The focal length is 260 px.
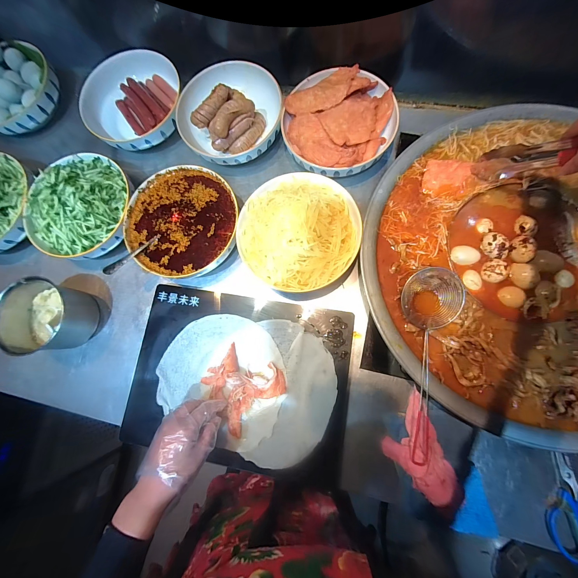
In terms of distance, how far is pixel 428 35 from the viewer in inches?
22.81

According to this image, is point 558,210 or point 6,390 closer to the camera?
point 558,210

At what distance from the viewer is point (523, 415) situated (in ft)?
1.346

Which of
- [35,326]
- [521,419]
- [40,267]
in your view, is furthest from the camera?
[40,267]

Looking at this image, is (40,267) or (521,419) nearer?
(521,419)

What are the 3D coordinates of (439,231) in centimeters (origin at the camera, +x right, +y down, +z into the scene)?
(27.1, -10.4, 47.7)

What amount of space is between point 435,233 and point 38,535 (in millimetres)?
1349

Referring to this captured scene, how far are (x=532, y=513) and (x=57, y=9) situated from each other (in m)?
1.483

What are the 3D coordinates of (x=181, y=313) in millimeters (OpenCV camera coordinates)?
(-210, 48, 518)

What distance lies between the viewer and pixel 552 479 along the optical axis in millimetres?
432

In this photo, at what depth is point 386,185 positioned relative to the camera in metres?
0.499

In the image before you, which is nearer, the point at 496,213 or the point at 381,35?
the point at 496,213

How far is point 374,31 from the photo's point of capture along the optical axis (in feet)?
1.739

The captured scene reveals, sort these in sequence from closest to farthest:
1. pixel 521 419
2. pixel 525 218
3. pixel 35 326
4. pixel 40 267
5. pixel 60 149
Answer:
pixel 521 419 < pixel 525 218 < pixel 35 326 < pixel 40 267 < pixel 60 149

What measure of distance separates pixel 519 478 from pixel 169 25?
117.0 centimetres

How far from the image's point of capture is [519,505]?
428mm

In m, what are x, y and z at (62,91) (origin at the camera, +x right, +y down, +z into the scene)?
(-0.592, -0.517, 0.694)

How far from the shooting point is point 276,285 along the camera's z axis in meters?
0.480

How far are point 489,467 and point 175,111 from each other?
0.906m

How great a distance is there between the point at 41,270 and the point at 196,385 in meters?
0.458

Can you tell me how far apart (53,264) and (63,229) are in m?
0.152

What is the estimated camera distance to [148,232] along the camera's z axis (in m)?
0.527

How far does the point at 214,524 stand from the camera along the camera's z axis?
0.413 metres
